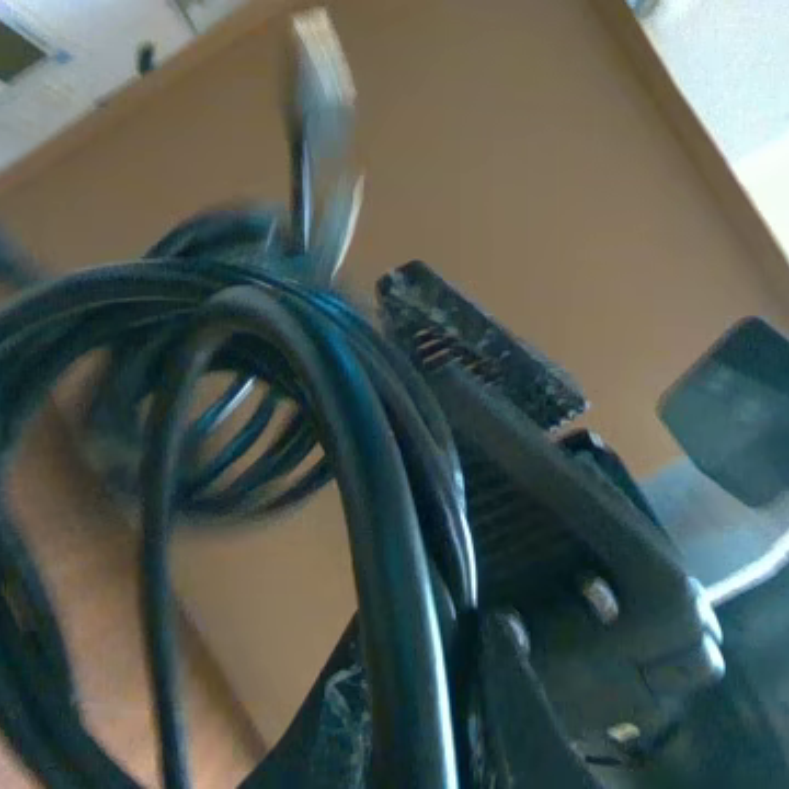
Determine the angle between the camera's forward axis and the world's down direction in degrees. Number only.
84
